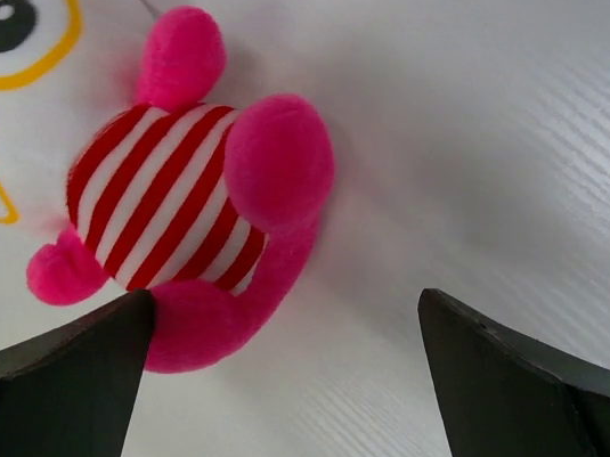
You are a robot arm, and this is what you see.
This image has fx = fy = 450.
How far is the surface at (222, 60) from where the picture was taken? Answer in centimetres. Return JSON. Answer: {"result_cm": 17.5}
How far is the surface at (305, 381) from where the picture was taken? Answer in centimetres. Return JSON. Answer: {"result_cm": 20.1}
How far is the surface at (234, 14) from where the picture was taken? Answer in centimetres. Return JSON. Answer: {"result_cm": 19.7}
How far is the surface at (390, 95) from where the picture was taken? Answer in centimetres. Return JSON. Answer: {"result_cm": 17.4}
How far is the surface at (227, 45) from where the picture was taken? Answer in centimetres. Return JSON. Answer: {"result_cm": 20.0}
